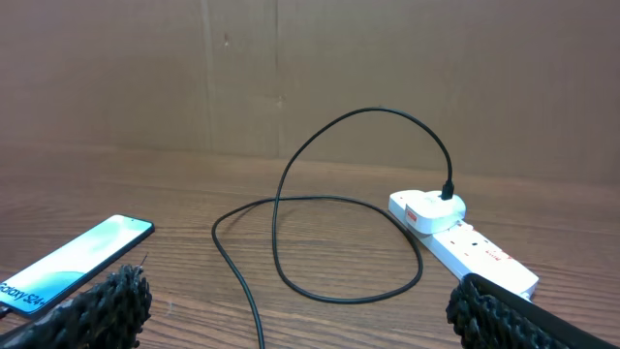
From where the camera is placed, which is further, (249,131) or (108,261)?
(249,131)

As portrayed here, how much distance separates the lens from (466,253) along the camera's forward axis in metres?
0.35

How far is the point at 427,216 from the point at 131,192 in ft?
1.51

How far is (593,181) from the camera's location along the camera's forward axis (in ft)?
1.85

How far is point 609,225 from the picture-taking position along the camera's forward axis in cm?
44.5

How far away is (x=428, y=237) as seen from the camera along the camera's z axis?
15.24 inches

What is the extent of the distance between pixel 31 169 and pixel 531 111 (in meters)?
0.93

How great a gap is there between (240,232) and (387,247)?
19.4 cm

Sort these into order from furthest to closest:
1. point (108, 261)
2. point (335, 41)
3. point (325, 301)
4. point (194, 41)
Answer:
1. point (194, 41)
2. point (335, 41)
3. point (108, 261)
4. point (325, 301)

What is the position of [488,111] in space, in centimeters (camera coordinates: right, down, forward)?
(32.0, -10.8, 55.1)

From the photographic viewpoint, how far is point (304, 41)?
561 millimetres

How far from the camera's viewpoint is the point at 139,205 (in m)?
0.49

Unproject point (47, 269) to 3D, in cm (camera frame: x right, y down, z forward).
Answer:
(-29.0, 10.7, 34.8)

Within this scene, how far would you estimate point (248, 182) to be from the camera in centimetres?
55.7

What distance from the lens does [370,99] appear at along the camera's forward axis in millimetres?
580

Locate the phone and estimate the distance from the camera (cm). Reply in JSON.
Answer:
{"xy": [73, 262], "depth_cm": 35.9}

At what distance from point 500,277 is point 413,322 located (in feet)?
0.34

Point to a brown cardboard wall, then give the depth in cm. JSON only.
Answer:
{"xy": [387, 68], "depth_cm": 55.3}

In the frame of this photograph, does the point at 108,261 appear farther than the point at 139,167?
No
